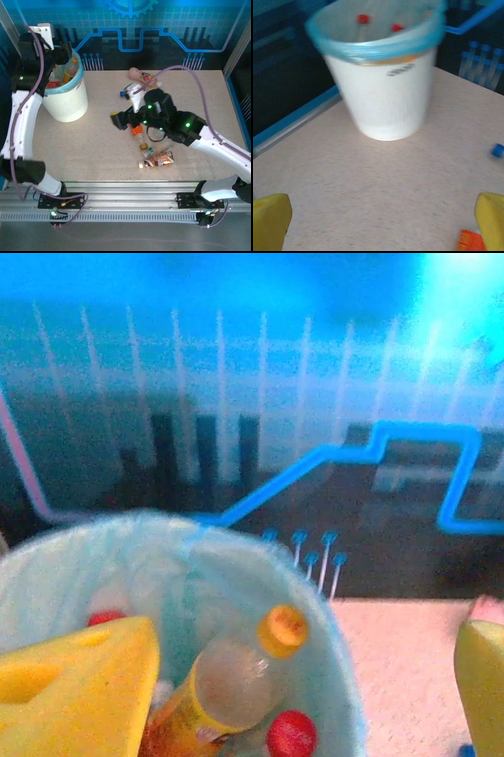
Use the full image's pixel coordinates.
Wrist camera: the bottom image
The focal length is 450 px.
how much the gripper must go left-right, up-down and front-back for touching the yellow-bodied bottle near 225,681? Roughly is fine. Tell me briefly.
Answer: Move 5 centimetres to the left, 19 centimetres down and 14 centimetres forward.
